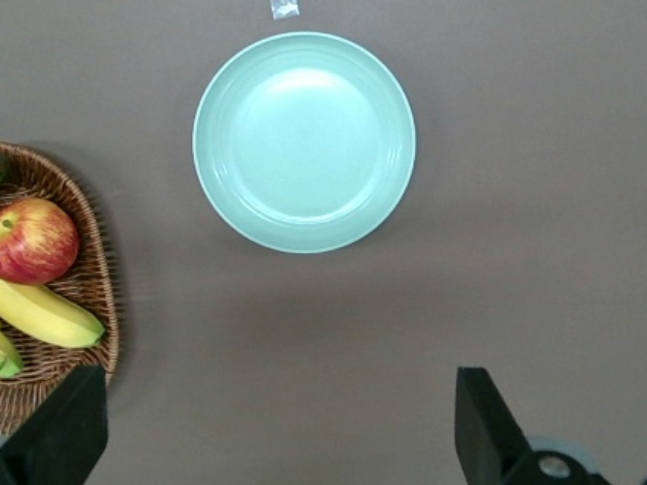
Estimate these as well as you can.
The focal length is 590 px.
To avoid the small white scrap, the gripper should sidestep right.
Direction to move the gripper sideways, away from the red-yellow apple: right.
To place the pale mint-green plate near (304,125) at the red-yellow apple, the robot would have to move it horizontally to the left in the image.
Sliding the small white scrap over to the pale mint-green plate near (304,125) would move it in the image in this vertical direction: down.
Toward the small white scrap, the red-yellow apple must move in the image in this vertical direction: up.
